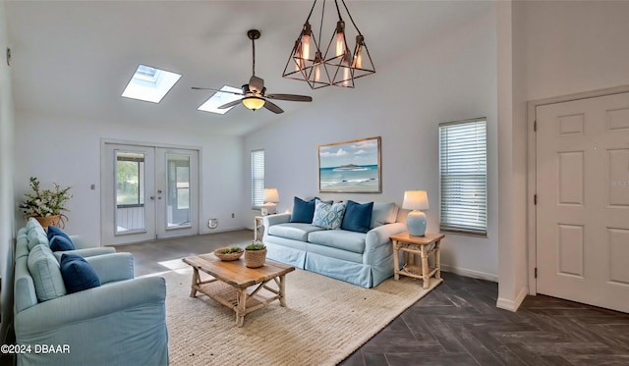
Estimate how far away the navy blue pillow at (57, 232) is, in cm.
275.6
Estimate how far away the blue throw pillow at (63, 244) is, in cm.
243.8
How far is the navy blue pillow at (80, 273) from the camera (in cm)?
170.4
